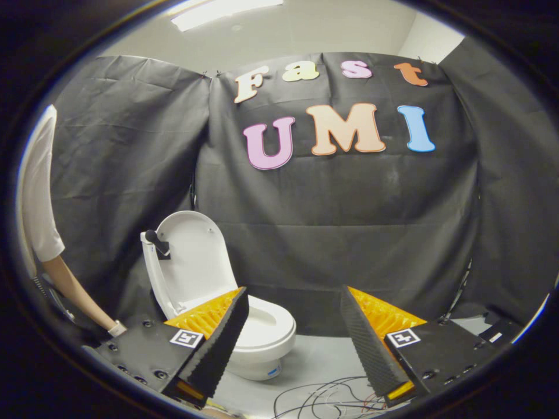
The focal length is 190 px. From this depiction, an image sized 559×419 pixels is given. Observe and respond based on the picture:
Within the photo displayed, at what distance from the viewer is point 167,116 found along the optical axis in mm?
845

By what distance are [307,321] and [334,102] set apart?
51.72 inches

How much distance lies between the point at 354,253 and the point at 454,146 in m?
0.807

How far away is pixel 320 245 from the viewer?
84.1 centimetres

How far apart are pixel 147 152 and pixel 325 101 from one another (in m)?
0.951

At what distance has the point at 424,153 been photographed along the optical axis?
2.137 feet

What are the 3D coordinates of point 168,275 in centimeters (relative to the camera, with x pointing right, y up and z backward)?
(-40.8, -26.3, -56.5)

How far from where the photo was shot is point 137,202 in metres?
0.769

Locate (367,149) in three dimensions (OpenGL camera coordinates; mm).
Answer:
(375, 310, -736)

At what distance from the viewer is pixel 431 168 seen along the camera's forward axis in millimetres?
647

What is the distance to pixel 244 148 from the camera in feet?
3.236

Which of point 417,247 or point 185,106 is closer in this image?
point 417,247

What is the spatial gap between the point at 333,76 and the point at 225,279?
1284 mm

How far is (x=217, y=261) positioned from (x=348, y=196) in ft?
2.142

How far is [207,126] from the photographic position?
105.6 centimetres

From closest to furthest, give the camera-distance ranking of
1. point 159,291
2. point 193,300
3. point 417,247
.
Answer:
point 159,291
point 193,300
point 417,247

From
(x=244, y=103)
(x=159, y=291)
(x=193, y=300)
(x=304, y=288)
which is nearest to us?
(x=159, y=291)

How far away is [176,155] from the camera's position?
3.029ft

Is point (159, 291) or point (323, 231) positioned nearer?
point (159, 291)

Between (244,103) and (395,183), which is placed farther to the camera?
(244,103)

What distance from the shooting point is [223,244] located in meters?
0.791

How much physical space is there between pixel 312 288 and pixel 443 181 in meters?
0.880

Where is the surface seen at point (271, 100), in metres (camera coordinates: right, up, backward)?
(-0.065, 0.680, -0.886)
